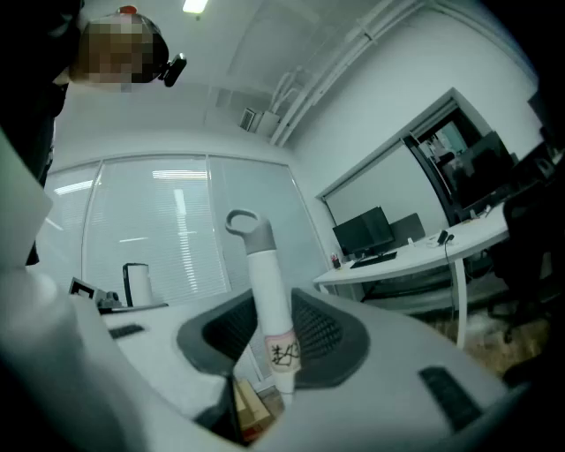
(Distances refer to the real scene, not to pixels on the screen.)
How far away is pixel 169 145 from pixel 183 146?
0.527ft

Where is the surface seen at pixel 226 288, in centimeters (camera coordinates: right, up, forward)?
(-39.6, -48.0, 93.0)

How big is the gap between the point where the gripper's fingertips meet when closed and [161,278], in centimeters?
107.8

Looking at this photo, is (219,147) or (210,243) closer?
(210,243)

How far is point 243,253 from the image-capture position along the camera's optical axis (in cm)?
111.6

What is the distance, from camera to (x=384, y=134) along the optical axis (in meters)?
1.01

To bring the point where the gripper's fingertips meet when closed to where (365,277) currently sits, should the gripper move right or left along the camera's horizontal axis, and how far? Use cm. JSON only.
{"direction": "right", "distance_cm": 66.1}

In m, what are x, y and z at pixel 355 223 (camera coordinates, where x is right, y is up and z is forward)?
(0.820, 0.018, 1.306)

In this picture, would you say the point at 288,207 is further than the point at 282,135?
No

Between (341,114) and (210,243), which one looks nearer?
(210,243)

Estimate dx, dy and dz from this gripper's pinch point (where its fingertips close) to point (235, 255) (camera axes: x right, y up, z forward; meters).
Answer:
(-0.352, -0.199, 0.967)

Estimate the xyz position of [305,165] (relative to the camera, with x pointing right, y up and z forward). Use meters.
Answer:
(0.432, 0.941, 1.967)

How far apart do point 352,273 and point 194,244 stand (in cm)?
131.8

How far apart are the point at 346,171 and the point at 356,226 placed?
68.6cm

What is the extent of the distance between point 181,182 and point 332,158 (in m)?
1.76

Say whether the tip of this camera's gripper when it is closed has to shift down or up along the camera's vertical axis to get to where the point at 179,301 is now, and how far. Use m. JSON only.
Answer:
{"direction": "down", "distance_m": 0.480}

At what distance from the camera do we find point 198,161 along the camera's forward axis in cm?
121.1

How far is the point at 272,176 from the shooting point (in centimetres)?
167.7

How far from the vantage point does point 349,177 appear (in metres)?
1.58

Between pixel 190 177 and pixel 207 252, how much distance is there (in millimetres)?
740

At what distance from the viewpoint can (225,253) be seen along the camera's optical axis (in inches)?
40.84

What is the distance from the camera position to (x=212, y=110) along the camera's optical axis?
1614mm

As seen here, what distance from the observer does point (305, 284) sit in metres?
1.30

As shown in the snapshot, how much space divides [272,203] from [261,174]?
42.0 centimetres

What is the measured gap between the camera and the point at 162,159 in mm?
1013

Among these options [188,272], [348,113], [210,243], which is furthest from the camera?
[348,113]

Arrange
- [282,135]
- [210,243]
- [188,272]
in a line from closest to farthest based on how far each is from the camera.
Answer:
[188,272]
[210,243]
[282,135]
